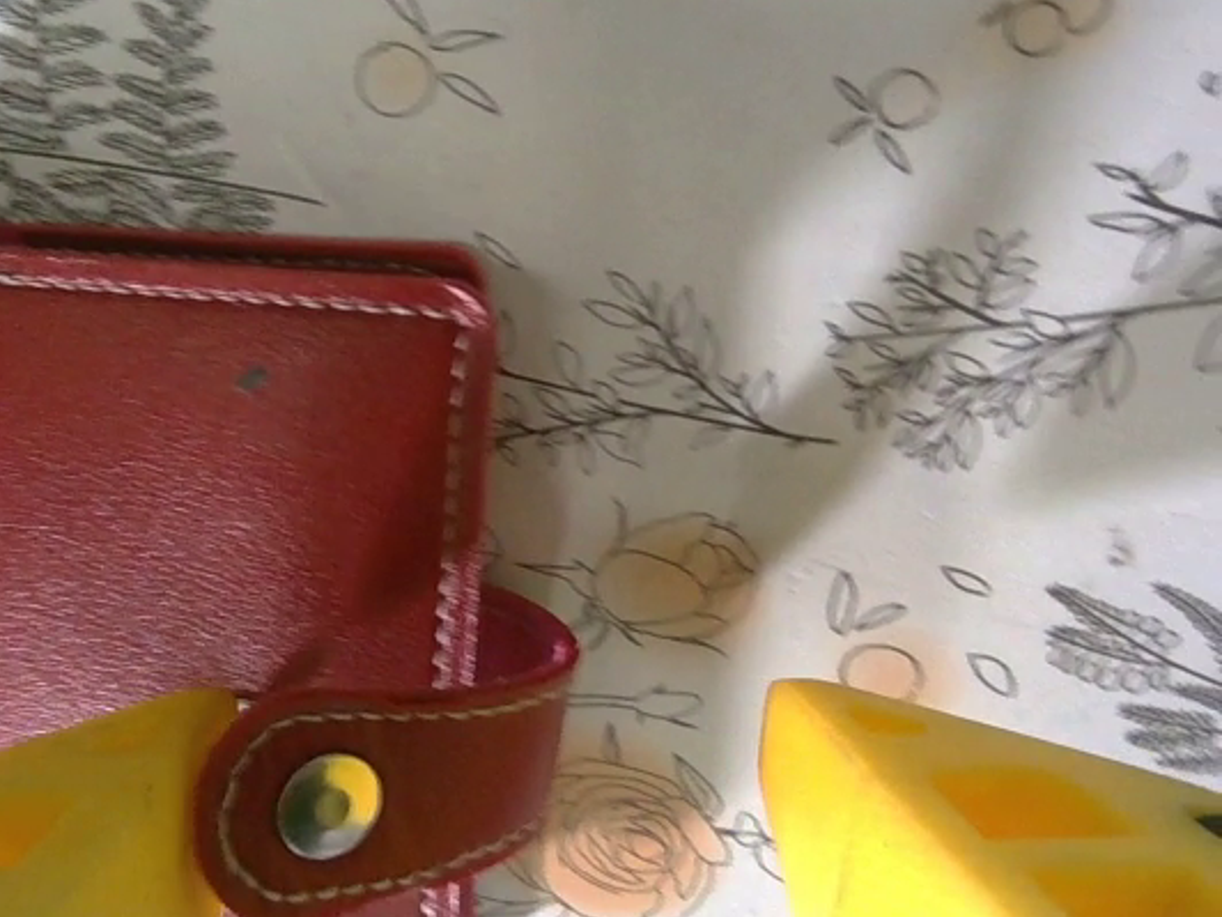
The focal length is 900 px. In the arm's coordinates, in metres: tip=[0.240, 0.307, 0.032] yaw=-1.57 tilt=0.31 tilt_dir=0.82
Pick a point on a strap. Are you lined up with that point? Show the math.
Strap: at (465, 757)
Where the gripper would land: (505, 729)
Offset right in the image ≈ -0.002 m
Offset up in the image ≈ 0.002 m
Image right, in the arm's axes = (cos(yaw), sin(yaw)) = (cos(-1.57), sin(-1.57)) = (0.001, -1.000)
Image up, in the arm's axes = (-sin(yaw), cos(yaw)) = (1.000, 0.001)
Move = offset right * image right + offset up * image up = -0.002 * (0.001, -1.000) + 0.002 * (1.000, 0.001) = (0.002, 0.002) m
Target = tip + move = (0.240, 0.307) + (0.002, 0.002) = (0.242, 0.309) m
Distance to move = sqrt(0.002^2 + 0.002^2) = 0.003 m
Lined up (within 0.02 m)? 0.003 < 0.02, so yes
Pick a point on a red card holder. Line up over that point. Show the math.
Red card holder: at (182, 458)
Where the gripper would land: (505, 729)
Offset right in the image ≈ -0.034 m
Offset up in the image ≈ 0.028 m
Image right, in the arm's axes = (cos(yaw), sin(yaw)) = (cos(-1.57), sin(-1.57)) = (0.001, -1.000)
Image up, in the arm's axes = (-sin(yaw), cos(yaw)) = (1.000, 0.001)
Move = offset right * image right + offset up * image up = -0.034 * (0.001, -1.000) + 0.028 * (1.000, 0.001) = (0.028, 0.034) m
Target = tip + move = (0.240, 0.307) + (0.028, 0.034) = (0.268, 0.341) m
Distance to move = sqrt(0.028^2 + 0.034^2) = 0.044 m
Lined up before moving (within 0.02 m)? 0.044 >= 0.02, so no
